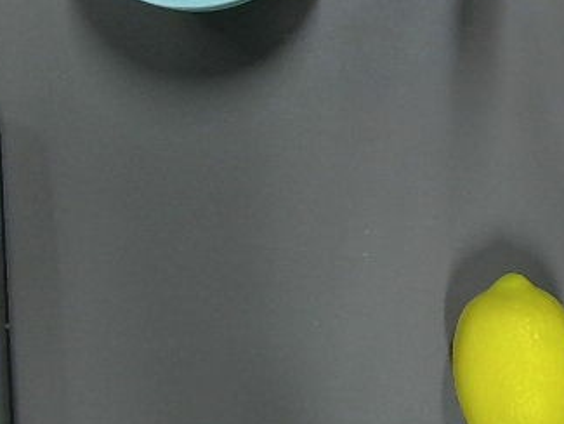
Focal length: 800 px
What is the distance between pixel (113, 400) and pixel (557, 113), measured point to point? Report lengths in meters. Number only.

0.281

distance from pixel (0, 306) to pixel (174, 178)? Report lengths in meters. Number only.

0.106

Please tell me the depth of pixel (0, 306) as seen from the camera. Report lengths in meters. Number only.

0.434

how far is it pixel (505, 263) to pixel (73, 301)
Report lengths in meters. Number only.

0.229

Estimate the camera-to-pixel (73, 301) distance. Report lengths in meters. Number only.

0.443

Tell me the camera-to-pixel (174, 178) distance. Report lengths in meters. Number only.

0.441

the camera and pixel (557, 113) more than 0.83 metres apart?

No

